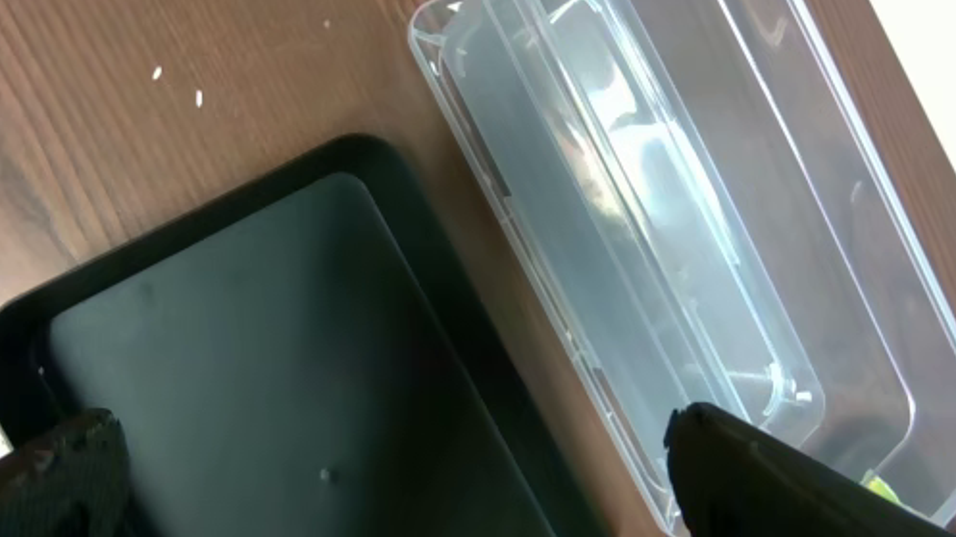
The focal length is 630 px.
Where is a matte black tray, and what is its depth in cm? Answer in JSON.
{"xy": [276, 333], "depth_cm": 29.2}
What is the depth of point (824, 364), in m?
0.352
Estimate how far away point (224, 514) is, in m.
0.276
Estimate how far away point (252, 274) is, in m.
0.292
